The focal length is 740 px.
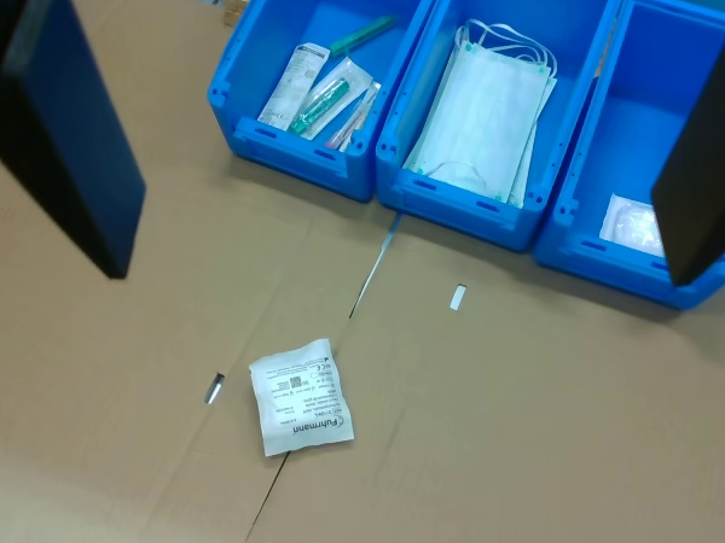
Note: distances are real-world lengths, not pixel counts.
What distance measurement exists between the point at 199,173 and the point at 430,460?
14.00 inches

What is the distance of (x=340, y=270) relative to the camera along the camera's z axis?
691 millimetres

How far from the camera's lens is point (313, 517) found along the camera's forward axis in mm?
585

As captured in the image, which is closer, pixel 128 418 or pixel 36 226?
pixel 128 418

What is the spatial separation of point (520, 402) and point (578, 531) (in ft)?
0.362

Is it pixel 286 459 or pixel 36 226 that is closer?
pixel 286 459

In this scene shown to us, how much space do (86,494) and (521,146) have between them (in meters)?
0.494

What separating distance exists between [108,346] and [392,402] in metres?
0.249

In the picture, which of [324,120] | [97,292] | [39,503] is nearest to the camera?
[39,503]

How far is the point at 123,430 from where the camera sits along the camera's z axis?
0.615 meters

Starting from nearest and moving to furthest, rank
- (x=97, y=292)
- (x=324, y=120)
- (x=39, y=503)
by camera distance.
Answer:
(x=39, y=503), (x=97, y=292), (x=324, y=120)

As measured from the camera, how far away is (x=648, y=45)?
69.2cm

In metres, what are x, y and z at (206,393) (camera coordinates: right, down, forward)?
(-0.132, 0.103, 0.631)

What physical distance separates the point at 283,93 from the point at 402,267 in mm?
218

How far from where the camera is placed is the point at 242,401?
0.629 m

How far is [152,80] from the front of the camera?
79.2cm

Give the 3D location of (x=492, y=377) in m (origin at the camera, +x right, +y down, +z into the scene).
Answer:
(0.113, 0.092, 0.646)

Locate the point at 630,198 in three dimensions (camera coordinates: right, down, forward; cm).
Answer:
(26.0, -7.1, 72.6)

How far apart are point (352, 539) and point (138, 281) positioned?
11.64 inches

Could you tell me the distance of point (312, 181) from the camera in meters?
0.734

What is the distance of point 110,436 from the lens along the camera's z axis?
612 mm

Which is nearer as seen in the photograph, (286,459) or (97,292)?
(286,459)

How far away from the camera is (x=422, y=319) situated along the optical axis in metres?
0.670
